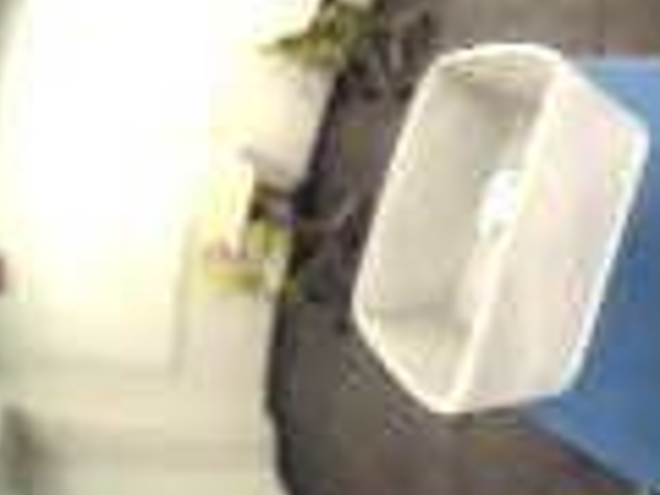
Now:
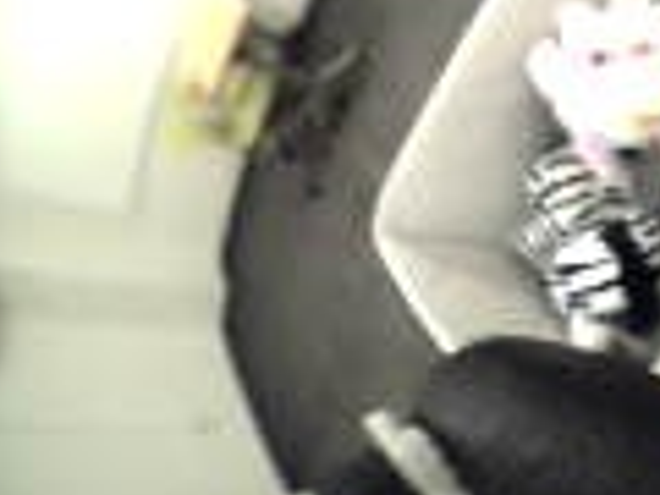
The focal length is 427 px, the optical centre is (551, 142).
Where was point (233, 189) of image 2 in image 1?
[269, 336]
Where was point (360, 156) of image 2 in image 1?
hidden
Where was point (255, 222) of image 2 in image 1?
[293, 366]
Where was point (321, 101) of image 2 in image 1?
[336, 245]
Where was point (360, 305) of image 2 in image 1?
[398, 422]
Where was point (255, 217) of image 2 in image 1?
[293, 361]
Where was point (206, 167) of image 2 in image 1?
[240, 319]
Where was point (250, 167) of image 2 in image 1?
[281, 314]
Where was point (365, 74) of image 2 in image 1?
[370, 213]
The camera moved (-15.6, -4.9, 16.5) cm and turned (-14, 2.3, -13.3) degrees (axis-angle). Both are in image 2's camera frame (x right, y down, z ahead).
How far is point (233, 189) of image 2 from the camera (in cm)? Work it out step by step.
In image 1: (269, 336)
Lens distortion: too large to triangulate
Depth by eye ≈ 235.1 cm
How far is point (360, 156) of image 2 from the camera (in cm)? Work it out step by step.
In image 1: hidden, so can't triangulate
Depth by eye ≈ 173.8 cm
